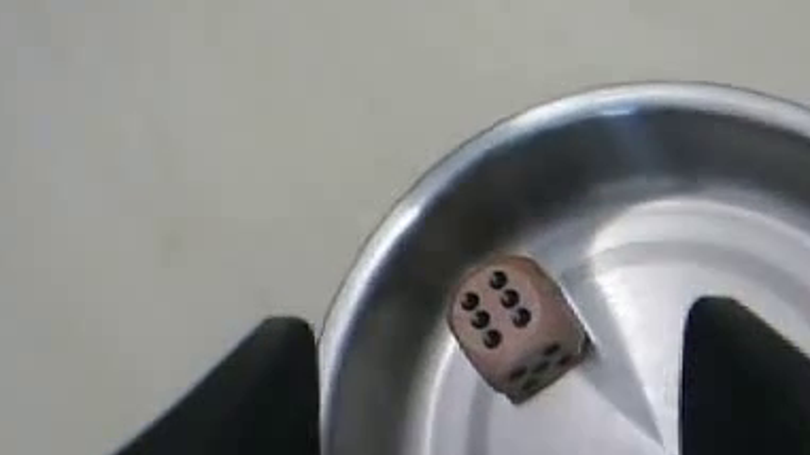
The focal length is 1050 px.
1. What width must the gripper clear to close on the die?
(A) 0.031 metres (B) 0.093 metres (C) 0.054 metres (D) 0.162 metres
(A) 0.031 metres
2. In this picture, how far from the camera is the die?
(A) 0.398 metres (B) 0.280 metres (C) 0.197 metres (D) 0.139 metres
(B) 0.280 metres
